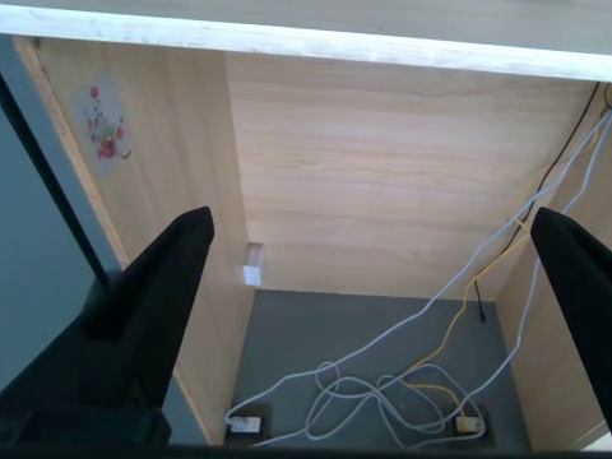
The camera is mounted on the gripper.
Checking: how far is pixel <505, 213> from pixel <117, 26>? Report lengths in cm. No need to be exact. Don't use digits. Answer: Ninety-three centimetres.
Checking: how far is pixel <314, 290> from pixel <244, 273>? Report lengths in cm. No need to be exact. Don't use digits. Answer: Twenty-six centimetres.
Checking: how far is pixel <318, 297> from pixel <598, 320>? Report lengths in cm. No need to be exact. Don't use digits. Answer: One hundred seventeen centimetres.
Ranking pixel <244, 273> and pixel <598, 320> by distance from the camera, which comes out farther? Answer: Pixel <244, 273>.
